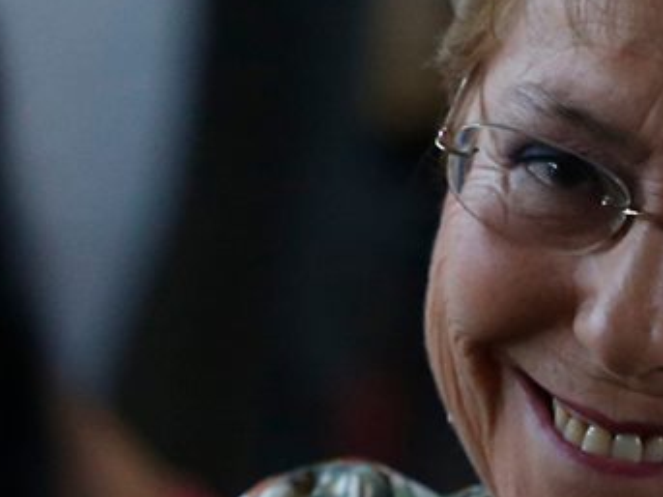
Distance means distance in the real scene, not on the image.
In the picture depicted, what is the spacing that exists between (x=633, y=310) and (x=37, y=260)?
4.41 m

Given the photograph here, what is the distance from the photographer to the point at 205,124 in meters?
7.98

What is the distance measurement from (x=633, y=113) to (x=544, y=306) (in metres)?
0.14

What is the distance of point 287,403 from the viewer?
8.21m

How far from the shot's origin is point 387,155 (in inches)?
332

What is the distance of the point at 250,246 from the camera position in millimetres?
8140

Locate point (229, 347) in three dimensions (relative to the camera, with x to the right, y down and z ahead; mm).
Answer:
(-158, 152, 8138)

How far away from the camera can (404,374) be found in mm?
8347

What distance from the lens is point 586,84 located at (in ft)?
8.83

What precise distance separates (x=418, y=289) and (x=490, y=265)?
5.69 m

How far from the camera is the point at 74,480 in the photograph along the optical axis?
6.75m

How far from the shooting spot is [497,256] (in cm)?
276

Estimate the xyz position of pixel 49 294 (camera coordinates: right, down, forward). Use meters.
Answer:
(-0.39, 0.06, 7.18)

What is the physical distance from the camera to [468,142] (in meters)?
2.81

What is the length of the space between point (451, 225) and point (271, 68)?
207 inches

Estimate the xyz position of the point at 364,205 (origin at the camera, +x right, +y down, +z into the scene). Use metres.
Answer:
(0.05, -0.07, 8.30)
